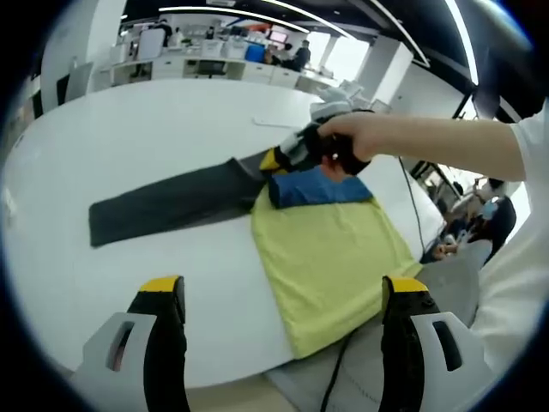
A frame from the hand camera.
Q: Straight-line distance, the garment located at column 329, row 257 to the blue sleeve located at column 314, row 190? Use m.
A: 0.160m.
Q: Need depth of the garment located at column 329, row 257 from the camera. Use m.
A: 0.294m.
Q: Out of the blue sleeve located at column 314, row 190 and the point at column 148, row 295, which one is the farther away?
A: The blue sleeve located at column 314, row 190.
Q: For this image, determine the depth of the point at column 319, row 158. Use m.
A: 0.273m.
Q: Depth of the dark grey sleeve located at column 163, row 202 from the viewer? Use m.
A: 0.258m.
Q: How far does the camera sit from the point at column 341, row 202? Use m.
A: 0.404m.
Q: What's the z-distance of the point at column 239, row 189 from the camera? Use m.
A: 0.332m.
